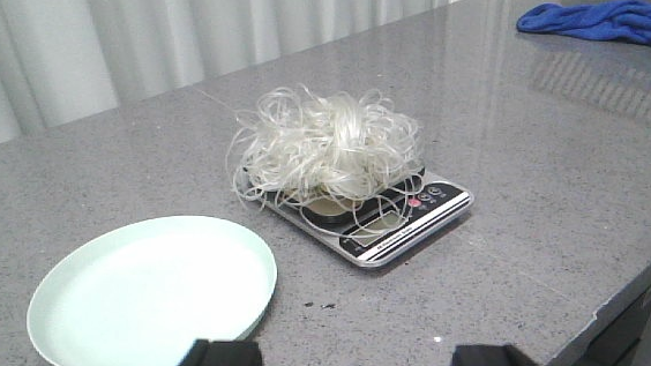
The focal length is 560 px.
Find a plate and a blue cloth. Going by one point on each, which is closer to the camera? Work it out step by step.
Plate: pixel (121, 308), depth ~ 44.3 cm
Blue cloth: pixel (637, 21), depth ~ 91.0 cm
Depths: 44.3 < 91.0
Closer: plate
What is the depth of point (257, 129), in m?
0.50
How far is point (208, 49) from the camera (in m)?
0.82
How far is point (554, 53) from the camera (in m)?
0.88
